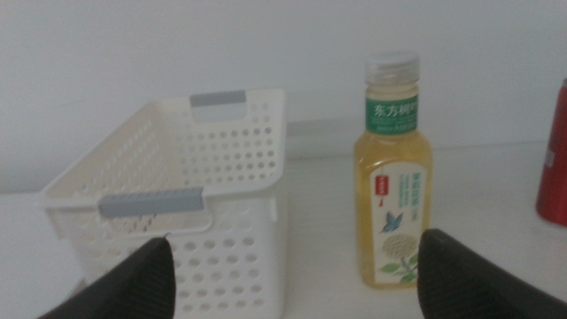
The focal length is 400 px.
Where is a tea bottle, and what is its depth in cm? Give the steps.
Pixel: (392, 177)
Edges: (354, 170), (431, 170)
Apparent size = 431 − 354 = 77 px
Physical size ≈ 5.9 cm
Distance from the camera = focal length × physical size ÷ apparent size = 400 × 5.9 ÷ 77 = 30.6 cm
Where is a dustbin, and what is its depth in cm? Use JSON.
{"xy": [177, 208], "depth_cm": 27.2}
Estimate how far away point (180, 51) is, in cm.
57.0
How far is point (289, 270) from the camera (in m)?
0.410
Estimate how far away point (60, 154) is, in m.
0.655
